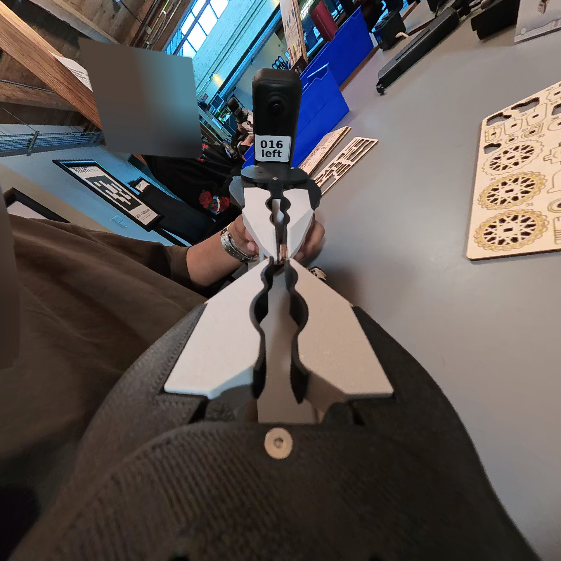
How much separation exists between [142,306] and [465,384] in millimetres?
330

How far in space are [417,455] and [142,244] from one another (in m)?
0.460

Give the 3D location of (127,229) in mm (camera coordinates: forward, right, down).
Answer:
(3783, -2463, -815)

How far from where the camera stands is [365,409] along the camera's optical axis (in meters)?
0.060

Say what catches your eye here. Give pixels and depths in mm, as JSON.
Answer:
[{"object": "laser-cut parts sheet", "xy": [516, 194], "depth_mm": 160}, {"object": "bench", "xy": [425, 303], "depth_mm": 166}]

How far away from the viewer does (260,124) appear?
0.766ft

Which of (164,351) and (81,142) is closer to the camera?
(164,351)

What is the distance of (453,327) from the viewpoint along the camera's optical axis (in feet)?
0.474

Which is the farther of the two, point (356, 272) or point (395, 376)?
point (356, 272)

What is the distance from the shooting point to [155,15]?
440.4 centimetres

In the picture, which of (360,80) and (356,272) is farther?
(360,80)

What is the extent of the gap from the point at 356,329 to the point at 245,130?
4.125 ft

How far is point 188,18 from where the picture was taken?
4.837 meters

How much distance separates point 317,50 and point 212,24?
331.7 cm

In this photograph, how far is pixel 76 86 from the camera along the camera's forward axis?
1.467m

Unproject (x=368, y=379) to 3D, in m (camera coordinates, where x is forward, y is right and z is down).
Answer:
(0.067, 0.025, 0.028)

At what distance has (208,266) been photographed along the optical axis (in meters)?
0.411

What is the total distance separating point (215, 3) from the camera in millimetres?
4749
